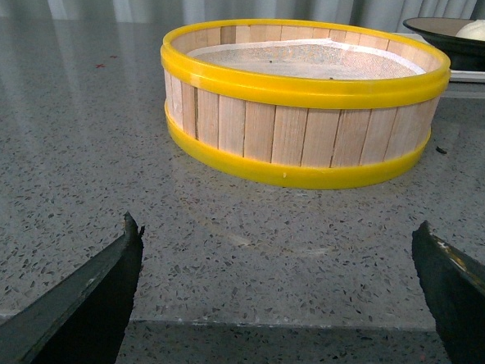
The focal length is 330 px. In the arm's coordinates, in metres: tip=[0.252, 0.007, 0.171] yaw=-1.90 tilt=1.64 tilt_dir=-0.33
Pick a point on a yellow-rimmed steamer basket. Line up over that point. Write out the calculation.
Yellow-rimmed steamer basket: pixel (283, 130)
Going straight down, the gripper lands at: (264, 339)
Offset right in the image ≈ 0.014 m
Offset up in the image ≈ 0.093 m
Image right, in the arm's axes = (cos(yaw), sin(yaw)) = (cos(-1.90), sin(-1.90)) = (-0.323, -0.946)
Image up, in the arm's axes = (-sin(yaw), cos(yaw)) = (0.946, -0.323)
Move = offset right * image right + offset up * image up = 0.014 * (-0.323, -0.946) + 0.093 * (0.946, -0.323) = (0.083, -0.043) m
Goal = tip + move = (0.252, 0.007) + (0.083, -0.043) = (0.335, -0.036) m
Distance to move = sqrt(0.083^2 + (-0.043)^2) = 0.093 m
Lined up before moving (within 0.02 m)? 0.093 >= 0.02, so no
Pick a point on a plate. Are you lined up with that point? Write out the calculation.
Plate: pixel (470, 56)
Going straight down, the gripper lands at: (264, 339)
Offset right in the image ≈ 0.259 m
Offset up in the image ≈ 0.321 m
Image right, in the arm's axes = (cos(yaw), sin(yaw)) = (cos(-1.90), sin(-1.90)) = (-0.323, -0.946)
Image up, in the arm's axes = (-sin(yaw), cos(yaw)) = (0.946, -0.323)
Move = offset right * image right + offset up * image up = 0.259 * (-0.323, -0.946) + 0.321 * (0.946, -0.323) = (0.220, -0.349) m
Goal = tip + move = (0.252, 0.007) + (0.220, -0.349) = (0.472, -0.342) m
Distance to move = sqrt(0.220^2 + (-0.349)^2) = 0.413 m
Lined up (within 0.02 m)? 0.413 >= 0.02, so no
